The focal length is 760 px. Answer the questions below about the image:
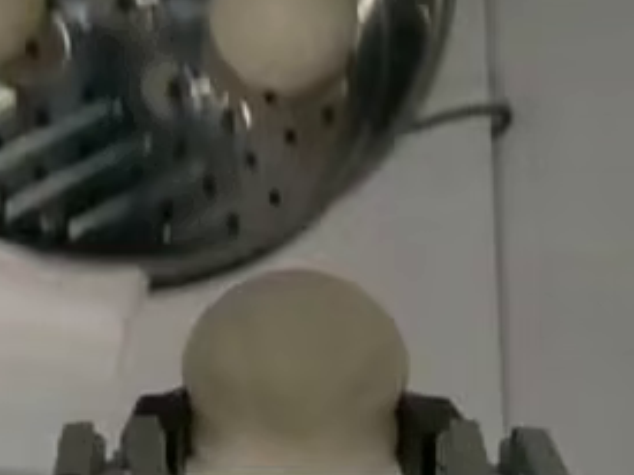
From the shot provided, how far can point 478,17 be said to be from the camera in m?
0.599

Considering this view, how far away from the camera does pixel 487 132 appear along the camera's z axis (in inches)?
23.51

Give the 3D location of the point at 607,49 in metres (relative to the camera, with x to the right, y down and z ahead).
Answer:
(0.199, -0.130, 0.543)

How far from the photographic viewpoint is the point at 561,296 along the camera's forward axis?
532 mm

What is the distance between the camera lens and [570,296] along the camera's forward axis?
1.729 ft

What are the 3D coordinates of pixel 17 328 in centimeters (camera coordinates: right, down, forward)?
(-18.6, 5.6, 45.6)

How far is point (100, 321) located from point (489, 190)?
0.305m

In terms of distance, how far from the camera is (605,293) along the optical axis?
51.4cm

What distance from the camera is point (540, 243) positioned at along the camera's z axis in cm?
55.0

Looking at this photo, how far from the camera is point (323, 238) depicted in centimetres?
53.6

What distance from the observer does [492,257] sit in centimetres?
58.0

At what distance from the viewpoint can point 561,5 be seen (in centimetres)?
55.8

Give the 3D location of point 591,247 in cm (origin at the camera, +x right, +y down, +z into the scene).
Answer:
(18.2, 0.7, 52.5)

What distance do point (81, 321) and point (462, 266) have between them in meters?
0.277
